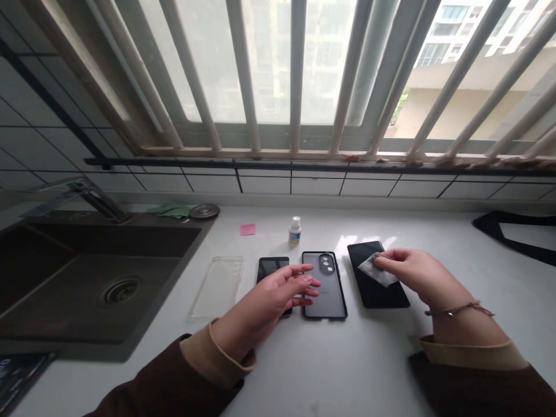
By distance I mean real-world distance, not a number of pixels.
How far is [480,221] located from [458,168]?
0.23 meters

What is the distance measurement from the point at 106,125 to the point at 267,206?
448 millimetres

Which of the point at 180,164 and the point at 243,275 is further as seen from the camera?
the point at 180,164

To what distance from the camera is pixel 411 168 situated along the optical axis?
463 millimetres

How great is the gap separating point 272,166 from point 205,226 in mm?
288

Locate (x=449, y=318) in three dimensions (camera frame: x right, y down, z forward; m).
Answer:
(0.213, 0.182, 0.213)

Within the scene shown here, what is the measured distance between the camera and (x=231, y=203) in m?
0.59

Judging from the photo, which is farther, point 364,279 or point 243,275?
point 243,275

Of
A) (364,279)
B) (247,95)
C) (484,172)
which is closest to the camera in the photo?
(364,279)

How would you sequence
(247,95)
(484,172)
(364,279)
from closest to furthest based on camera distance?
1. (364,279)
2. (247,95)
3. (484,172)

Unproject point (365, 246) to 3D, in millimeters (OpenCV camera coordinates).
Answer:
(192, 110, 394)

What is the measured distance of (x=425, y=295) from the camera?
0.25 meters

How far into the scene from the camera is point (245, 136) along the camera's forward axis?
0.46m

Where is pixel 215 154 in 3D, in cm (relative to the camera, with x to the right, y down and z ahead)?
(-16.1, -18.7, 49.9)

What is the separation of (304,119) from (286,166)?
0.21 meters

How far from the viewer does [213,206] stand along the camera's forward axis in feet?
1.95

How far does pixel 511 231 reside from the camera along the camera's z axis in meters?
0.43

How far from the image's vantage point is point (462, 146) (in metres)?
0.41

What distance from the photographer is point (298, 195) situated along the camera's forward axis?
1.878 feet

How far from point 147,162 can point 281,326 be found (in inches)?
23.52

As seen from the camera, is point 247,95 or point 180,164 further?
point 180,164

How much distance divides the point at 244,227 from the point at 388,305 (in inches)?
15.05

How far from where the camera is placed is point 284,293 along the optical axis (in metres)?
0.24
